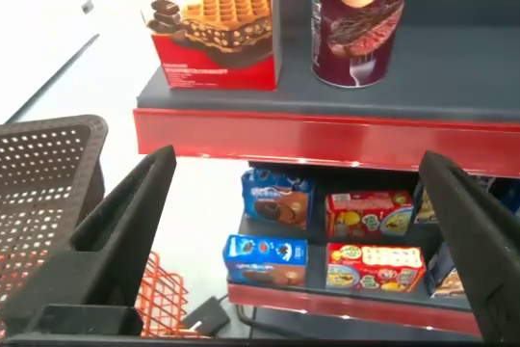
How long would the red waffle box near 380,268 be if I held it up to a ruler? -> 14.3 centimeters
Which would the camera see as farther away: the red waffle box near 380,268 or the maroon can? -> The red waffle box
